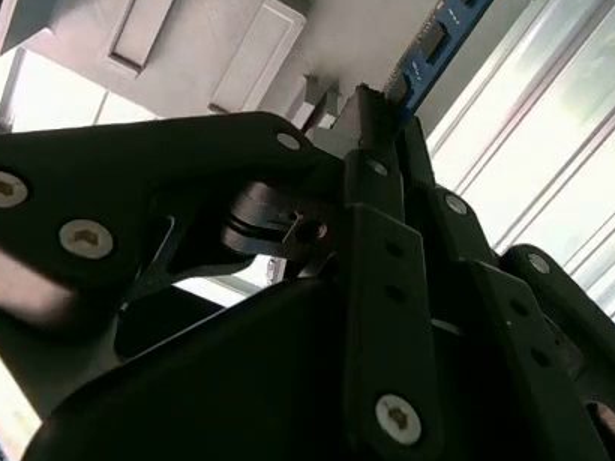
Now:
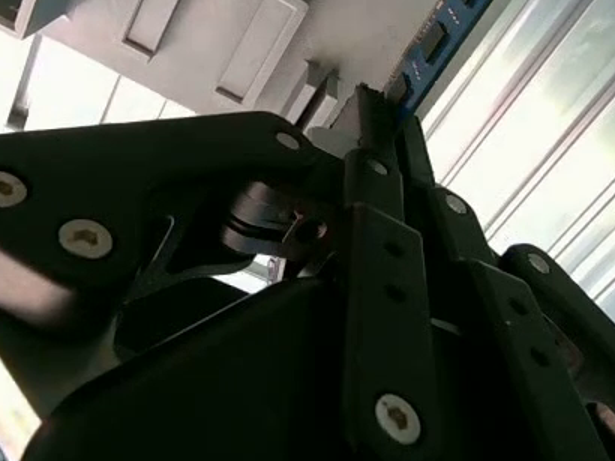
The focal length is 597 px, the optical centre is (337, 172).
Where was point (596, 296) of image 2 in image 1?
[611, 314]
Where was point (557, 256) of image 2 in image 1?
[572, 273]
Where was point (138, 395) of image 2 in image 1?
on the gripper
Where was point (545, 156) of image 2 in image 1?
[556, 175]
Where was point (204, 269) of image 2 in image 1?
on the gripper
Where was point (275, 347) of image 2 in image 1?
on the gripper
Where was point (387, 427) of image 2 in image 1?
on the gripper
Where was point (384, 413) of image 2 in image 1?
on the gripper
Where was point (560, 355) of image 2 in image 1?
on the gripper
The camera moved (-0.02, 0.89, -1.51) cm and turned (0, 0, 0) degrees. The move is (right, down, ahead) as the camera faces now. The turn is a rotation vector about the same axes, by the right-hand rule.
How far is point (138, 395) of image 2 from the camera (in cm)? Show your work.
In image 1: it moves with the camera, so can't triangulate
Estimated depth ≈ 6.2 cm
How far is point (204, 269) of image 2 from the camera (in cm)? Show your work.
In image 1: it moves with the camera, so can't triangulate
Estimated depth ≈ 10.8 cm
